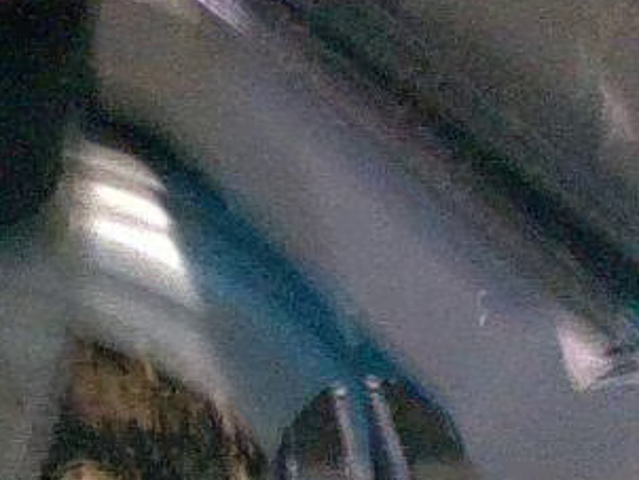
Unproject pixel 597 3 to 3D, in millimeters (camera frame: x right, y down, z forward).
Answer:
(96, -82, 310)

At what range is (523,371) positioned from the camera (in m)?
0.304

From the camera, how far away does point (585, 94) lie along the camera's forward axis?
0.316m

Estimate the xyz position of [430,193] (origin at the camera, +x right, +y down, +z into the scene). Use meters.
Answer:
(0.042, -0.018, 0.335)

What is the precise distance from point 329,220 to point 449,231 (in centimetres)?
5.9

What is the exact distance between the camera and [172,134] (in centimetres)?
42.9

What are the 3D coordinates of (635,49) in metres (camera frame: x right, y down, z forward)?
(0.107, -0.064, 0.303)

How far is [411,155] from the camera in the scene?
0.342m

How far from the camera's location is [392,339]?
0.356 metres

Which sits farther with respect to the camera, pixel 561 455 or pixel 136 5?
pixel 136 5

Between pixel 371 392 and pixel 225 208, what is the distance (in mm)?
321

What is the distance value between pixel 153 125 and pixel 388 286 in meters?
0.162

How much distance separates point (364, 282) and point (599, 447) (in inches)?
4.71

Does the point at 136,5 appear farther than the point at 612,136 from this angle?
Yes

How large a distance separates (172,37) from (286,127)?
3.21 inches

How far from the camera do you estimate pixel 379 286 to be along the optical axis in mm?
353

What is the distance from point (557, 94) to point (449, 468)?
0.858 feet

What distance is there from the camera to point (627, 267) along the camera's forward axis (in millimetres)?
298

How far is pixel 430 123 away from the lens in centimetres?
34.3

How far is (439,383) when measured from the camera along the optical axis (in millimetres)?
338
